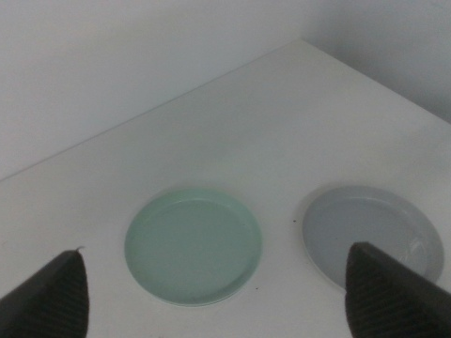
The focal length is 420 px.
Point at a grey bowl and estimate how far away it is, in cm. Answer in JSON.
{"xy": [372, 230], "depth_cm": 60.2}
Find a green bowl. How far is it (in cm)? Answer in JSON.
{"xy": [194, 246], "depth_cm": 58.9}
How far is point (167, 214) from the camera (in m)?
0.627
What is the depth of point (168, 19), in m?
0.691
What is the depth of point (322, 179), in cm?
66.9
